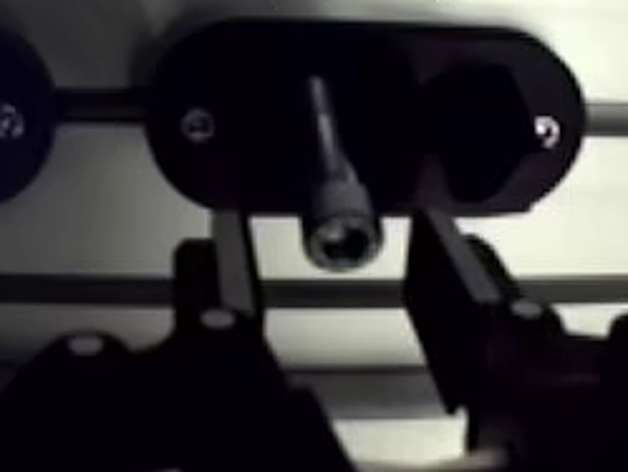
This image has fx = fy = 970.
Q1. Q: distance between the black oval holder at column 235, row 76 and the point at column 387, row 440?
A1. It comes to 11.3 centimeters.

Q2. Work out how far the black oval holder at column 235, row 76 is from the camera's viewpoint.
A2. Around 21.0 centimeters.

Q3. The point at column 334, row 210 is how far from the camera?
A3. The point at column 334, row 210 sits about 18.1 centimeters away.

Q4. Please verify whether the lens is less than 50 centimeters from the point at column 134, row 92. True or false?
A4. true

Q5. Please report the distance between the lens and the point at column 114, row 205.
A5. Close to 23.0 centimeters.

